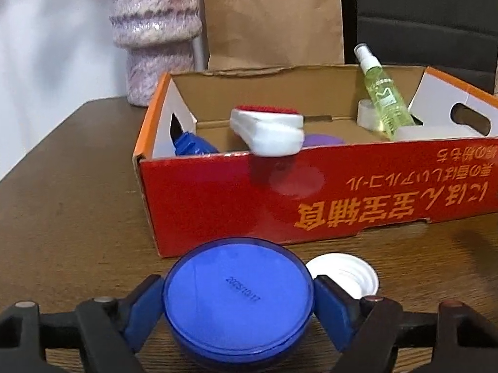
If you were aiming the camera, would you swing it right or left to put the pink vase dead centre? left
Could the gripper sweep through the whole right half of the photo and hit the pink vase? no
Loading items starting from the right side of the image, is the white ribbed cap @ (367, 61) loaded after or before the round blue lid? before
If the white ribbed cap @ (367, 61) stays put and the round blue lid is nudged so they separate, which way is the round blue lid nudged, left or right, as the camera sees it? left
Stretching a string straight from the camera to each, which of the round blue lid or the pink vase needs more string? the pink vase
